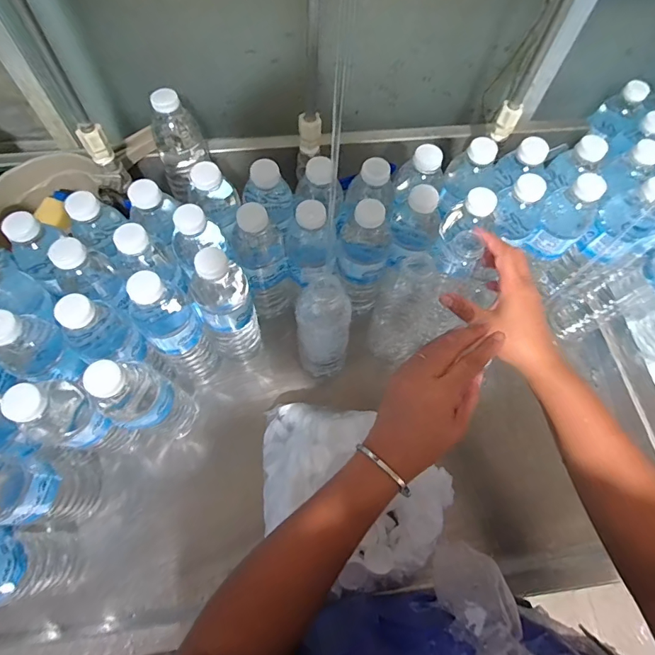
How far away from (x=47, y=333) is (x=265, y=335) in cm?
25.6

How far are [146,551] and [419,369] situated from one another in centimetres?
38.5

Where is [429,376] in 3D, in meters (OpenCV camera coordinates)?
(0.085, 0.041, 0.348)

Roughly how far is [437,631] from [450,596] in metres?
0.024

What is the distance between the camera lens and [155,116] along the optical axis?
50.6 centimetres

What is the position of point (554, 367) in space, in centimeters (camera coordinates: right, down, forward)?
(21.8, 3.8, 39.9)

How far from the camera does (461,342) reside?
348 mm

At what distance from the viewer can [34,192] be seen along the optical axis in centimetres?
59.9

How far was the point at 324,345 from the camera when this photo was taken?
45.3 cm

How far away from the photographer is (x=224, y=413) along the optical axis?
0.558 meters

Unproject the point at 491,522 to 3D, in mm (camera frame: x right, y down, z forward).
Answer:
(241, 286, 613)

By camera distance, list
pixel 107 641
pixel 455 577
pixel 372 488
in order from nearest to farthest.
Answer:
pixel 455 577
pixel 372 488
pixel 107 641

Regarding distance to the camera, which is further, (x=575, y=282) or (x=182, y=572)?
(x=575, y=282)

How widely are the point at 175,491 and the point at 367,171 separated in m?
0.444

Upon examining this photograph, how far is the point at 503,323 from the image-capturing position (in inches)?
16.14

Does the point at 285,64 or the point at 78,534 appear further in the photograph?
the point at 285,64

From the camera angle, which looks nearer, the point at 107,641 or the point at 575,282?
the point at 107,641

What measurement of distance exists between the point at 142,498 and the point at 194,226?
1.100ft

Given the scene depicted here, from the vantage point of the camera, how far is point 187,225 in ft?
1.361

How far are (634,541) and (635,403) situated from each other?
284 mm

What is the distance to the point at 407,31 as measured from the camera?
0.578 meters

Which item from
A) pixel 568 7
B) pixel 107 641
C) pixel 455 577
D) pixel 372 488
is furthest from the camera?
pixel 568 7

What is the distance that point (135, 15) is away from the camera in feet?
1.825
